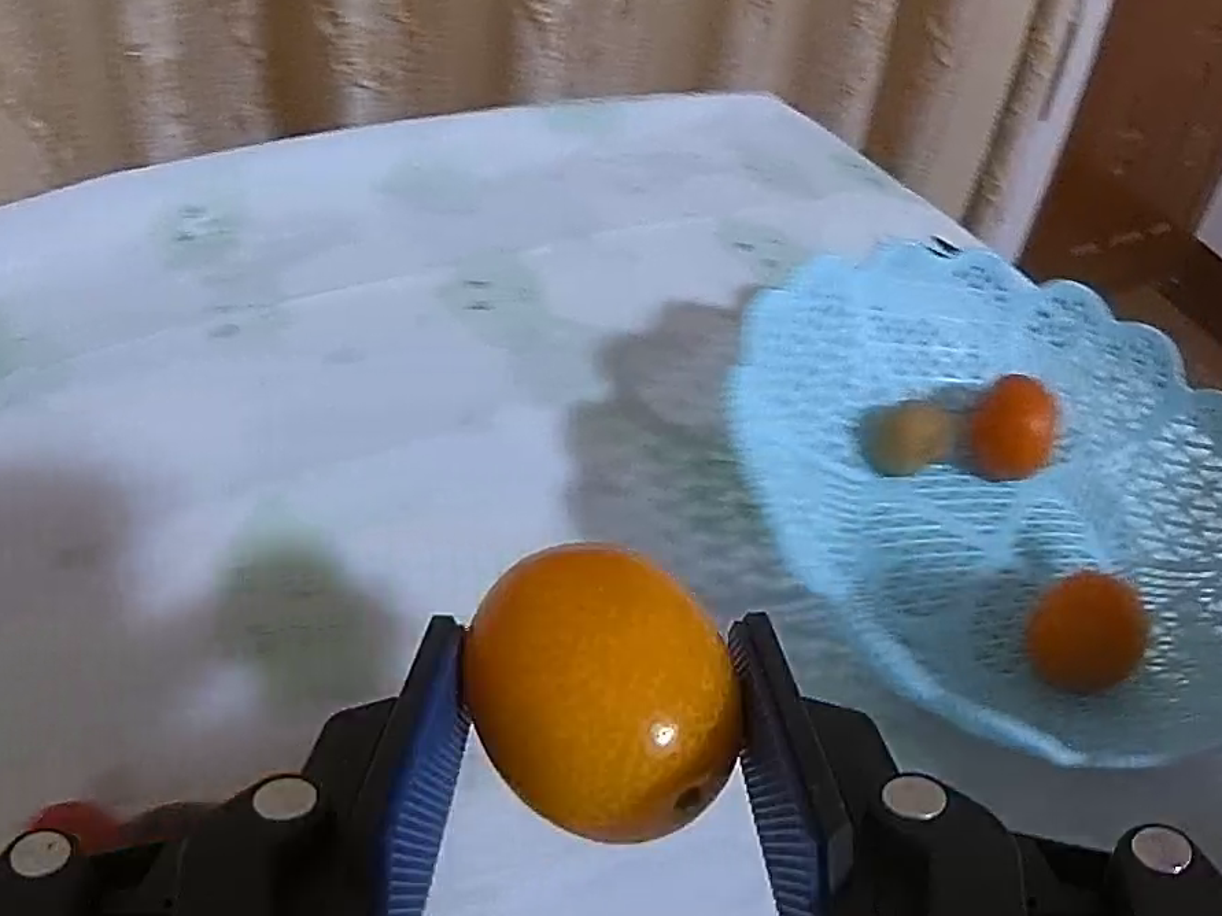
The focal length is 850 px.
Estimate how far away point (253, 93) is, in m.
0.62
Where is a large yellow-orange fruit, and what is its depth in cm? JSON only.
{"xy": [595, 671], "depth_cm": 9.8}
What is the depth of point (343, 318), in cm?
32.8
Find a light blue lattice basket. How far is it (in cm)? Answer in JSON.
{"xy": [1159, 486], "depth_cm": 27.7}
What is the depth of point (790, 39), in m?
0.78
